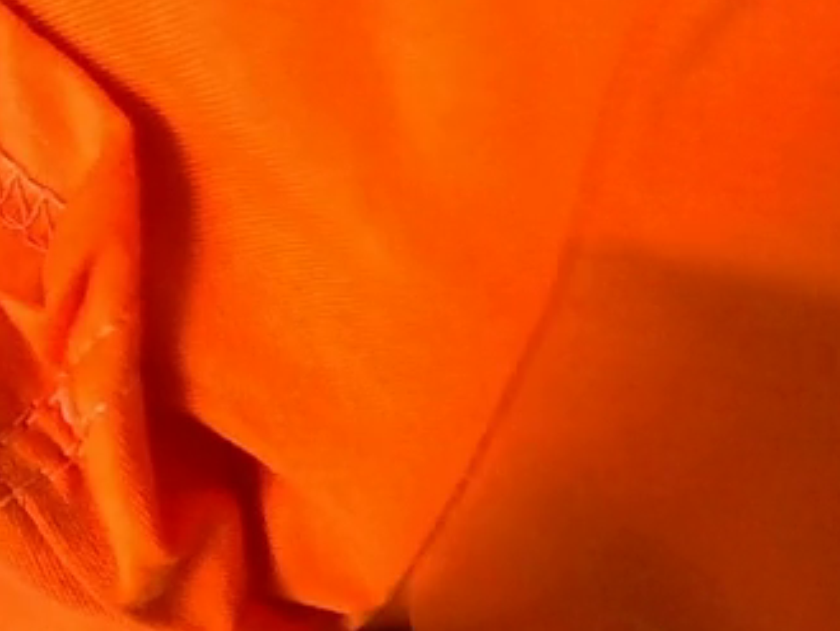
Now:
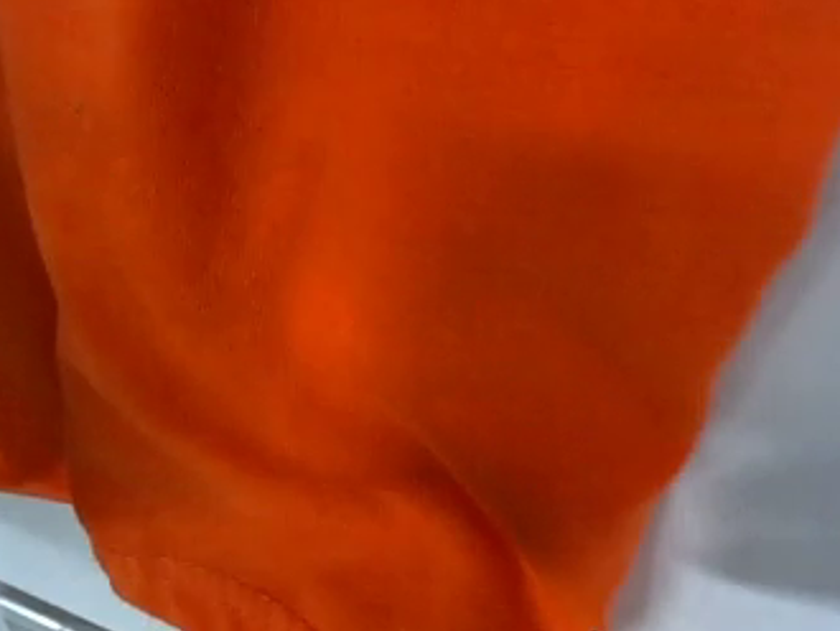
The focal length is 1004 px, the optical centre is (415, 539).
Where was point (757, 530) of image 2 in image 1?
out of view
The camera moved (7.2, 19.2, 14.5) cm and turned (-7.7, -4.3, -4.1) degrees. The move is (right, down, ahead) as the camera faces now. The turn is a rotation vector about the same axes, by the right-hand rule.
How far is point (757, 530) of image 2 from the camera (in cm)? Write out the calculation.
In image 1: out of view, so can't triangulate
Estimated depth ~ 14.6 cm
